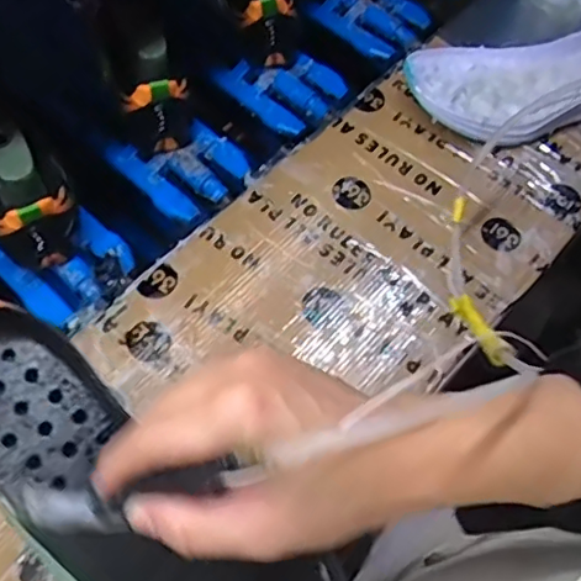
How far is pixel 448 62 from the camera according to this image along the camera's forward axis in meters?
0.661

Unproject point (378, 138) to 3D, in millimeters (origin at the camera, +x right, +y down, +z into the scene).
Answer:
(83, -143, 645)

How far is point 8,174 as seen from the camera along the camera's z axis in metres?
0.514

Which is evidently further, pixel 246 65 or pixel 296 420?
pixel 246 65

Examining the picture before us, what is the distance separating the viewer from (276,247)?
0.592m

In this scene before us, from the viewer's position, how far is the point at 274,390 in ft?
0.974

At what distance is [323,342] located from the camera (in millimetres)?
555

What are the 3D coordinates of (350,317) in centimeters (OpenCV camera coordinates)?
(4.9, 2.1, 56.5)

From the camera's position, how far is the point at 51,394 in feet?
1.299

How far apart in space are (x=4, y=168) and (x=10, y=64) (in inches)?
14.71

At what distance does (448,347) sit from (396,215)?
0.417 feet

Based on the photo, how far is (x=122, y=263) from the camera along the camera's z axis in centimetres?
63.1

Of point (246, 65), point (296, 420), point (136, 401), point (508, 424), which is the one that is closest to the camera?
point (296, 420)

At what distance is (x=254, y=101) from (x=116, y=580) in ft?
1.592

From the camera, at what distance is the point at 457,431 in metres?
0.317

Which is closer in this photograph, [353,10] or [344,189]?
[344,189]

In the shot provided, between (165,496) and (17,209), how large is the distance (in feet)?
1.025

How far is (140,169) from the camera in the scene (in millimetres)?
675

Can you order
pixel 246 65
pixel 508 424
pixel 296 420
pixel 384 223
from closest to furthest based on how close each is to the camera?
1. pixel 296 420
2. pixel 508 424
3. pixel 384 223
4. pixel 246 65

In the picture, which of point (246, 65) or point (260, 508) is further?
point (246, 65)

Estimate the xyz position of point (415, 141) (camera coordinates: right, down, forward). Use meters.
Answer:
(0.118, -0.141, 0.643)

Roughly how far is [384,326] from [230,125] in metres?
0.505

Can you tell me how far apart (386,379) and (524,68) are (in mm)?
354
